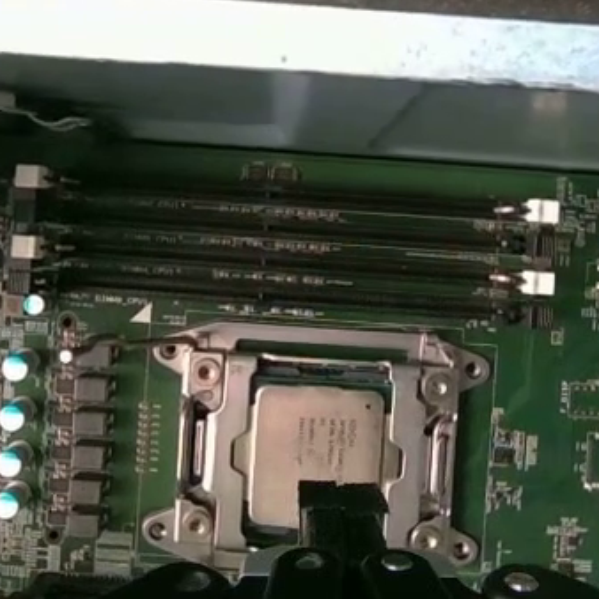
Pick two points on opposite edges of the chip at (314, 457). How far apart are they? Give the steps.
Real span ≈ 4.1 cm
Edge pixels: (244, 451), (382, 464)
Apparent span = √((382 - 244)² + (464 - 451)²) = 139 px
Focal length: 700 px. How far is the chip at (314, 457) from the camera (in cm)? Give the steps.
Depth = focal length · real span / apparent span = 700 · 4.1 / 139 = 20.6 cm
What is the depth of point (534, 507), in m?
0.215
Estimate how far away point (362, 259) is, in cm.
21.5
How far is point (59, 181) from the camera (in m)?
0.208
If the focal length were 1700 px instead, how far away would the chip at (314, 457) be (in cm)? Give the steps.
Depth = focal length · real span / apparent span = 1700 · 4.1 / 139 = 50.1 cm
